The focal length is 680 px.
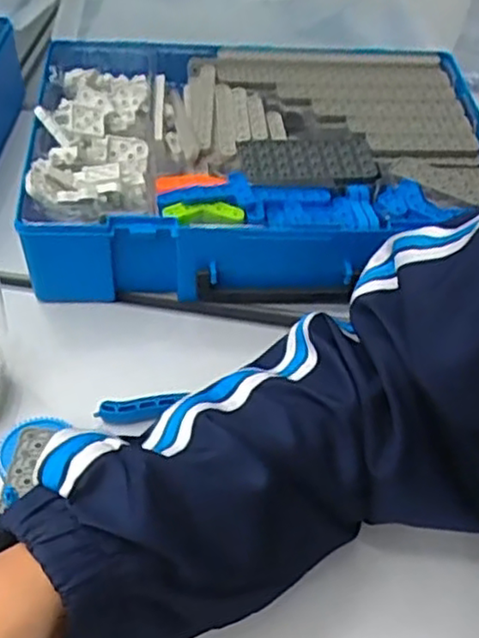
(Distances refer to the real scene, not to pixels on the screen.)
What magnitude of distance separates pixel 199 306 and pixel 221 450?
22.1 cm

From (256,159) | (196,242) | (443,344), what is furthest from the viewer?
(256,159)

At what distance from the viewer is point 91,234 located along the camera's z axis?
0.473 m

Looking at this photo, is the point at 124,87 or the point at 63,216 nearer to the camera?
the point at 63,216

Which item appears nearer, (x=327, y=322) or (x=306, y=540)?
(x=306, y=540)

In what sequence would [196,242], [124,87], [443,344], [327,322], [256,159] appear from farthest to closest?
[124,87] > [256,159] > [196,242] > [327,322] > [443,344]

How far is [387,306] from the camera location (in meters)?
0.380

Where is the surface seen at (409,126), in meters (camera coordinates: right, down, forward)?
(0.136, -0.148, 0.585)

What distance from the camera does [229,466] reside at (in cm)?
29.8

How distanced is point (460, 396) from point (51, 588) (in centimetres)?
20.7

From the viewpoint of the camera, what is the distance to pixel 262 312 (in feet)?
1.716

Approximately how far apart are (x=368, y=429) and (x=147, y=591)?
0.458ft

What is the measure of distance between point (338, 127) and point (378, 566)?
36.0cm

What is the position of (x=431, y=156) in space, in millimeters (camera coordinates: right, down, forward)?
(148, -120, 561)

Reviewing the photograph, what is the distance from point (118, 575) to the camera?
0.848 feet

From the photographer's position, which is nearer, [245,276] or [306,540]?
[306,540]

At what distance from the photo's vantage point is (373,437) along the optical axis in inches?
13.45

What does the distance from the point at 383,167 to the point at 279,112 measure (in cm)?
10.4

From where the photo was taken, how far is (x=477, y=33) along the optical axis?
747mm

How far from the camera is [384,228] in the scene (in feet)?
1.611

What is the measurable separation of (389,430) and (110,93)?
1.241 feet

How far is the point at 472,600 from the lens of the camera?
35.9 centimetres

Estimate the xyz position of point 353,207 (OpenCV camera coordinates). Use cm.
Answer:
(8.1, -7.6, 51.3)
